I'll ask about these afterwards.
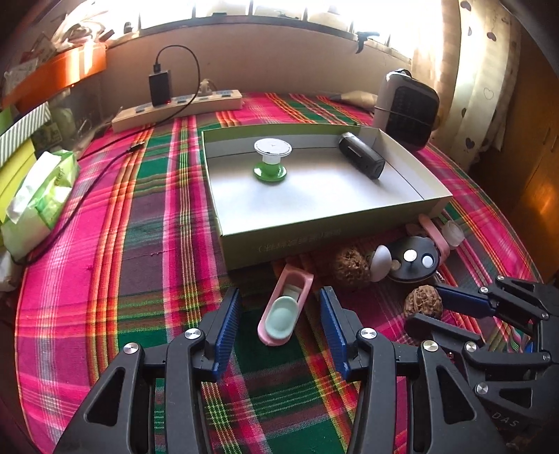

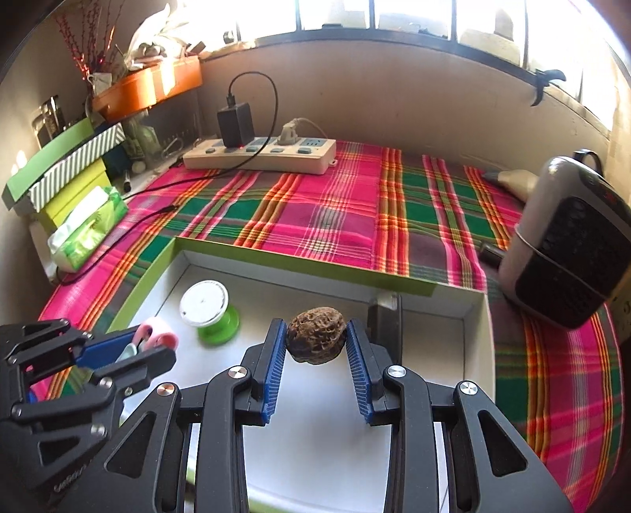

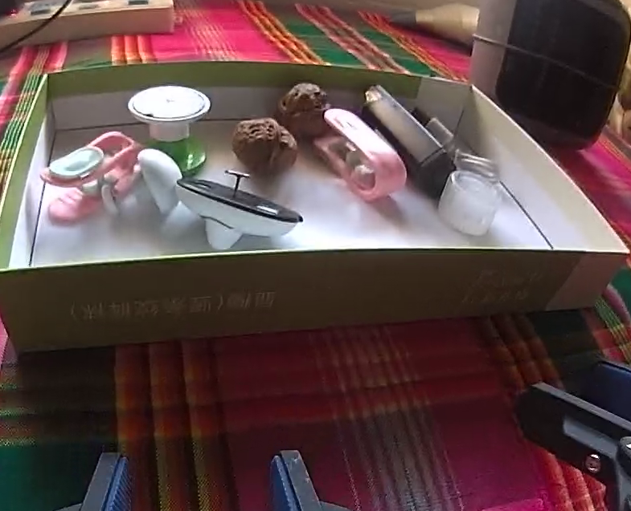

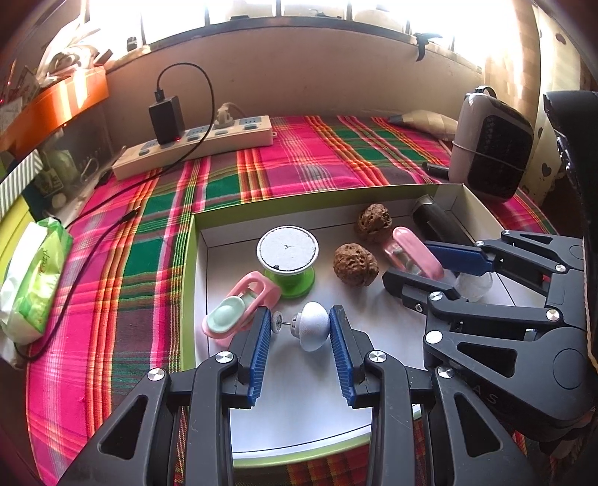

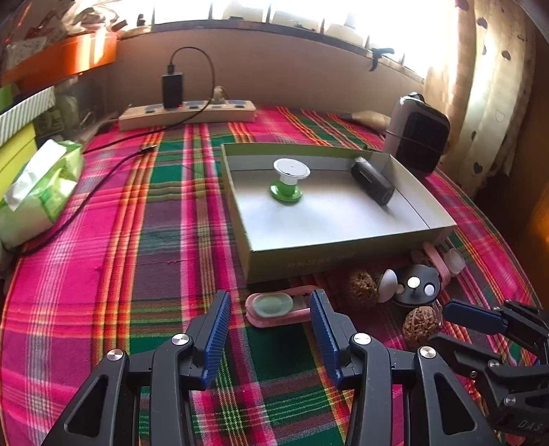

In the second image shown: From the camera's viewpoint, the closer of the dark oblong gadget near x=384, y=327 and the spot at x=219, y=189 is the dark oblong gadget near x=384, y=327.
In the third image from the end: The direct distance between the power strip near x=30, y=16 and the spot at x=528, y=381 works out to 16.7 inches.
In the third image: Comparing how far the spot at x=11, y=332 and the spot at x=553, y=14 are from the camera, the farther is the spot at x=553, y=14.
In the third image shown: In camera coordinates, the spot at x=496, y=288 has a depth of 6.7 inches.
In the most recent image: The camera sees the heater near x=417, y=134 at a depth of 11.7 inches.
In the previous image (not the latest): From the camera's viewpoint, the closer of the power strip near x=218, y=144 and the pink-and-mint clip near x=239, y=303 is the pink-and-mint clip.
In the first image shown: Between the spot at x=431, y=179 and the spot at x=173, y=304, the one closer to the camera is the spot at x=173, y=304.
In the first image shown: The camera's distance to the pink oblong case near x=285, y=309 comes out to 4.3 inches.
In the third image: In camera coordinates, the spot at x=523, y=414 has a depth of 5.7 inches.
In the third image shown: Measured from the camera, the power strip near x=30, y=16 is 12.9 inches away.
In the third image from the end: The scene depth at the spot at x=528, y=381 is 6.6 inches.
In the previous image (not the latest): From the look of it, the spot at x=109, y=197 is 9.2 inches from the camera.
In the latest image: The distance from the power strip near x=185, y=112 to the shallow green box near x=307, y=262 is 13.3 inches.
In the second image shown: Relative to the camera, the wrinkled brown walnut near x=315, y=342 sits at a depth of 4.1 inches.
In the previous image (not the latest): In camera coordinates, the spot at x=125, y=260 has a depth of 6.3 inches.
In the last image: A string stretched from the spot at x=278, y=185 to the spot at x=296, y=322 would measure 5.3 inches.
